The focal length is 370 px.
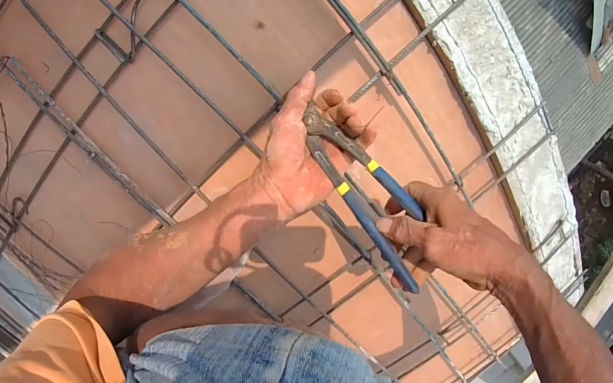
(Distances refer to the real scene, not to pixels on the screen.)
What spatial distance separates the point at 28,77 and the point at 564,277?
3.218ft

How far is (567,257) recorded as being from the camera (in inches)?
23.93

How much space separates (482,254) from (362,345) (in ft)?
1.287

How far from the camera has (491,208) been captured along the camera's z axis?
1.758 feet

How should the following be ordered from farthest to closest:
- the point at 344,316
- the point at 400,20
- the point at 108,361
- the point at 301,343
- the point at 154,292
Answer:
the point at 344,316 > the point at 400,20 > the point at 154,292 > the point at 108,361 > the point at 301,343

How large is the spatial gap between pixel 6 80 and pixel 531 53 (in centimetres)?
622.0

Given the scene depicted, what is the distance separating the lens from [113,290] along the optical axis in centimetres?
28.4

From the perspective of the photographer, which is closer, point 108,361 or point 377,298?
point 108,361

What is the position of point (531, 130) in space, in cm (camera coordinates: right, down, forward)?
(33.6, -8.8, 46.8)

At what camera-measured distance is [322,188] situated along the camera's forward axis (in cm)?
34.6

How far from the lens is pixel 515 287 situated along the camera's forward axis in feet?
0.813

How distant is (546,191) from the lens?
1.704 feet

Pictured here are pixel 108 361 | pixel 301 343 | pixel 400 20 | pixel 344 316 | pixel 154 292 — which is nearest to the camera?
pixel 301 343

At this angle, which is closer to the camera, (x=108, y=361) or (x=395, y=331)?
(x=108, y=361)

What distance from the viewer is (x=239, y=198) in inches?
13.29

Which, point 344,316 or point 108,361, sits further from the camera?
point 344,316

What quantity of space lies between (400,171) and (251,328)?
0.360 meters

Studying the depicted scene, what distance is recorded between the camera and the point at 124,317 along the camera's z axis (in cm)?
29.2

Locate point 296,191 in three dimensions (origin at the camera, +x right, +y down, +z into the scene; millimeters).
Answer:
(-9, 0, 334)

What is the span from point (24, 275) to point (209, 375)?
0.468 m

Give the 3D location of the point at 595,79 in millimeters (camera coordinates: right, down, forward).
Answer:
(5272, -1946, 4865)

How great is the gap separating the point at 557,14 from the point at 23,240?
652.1 centimetres

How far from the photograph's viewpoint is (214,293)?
447mm
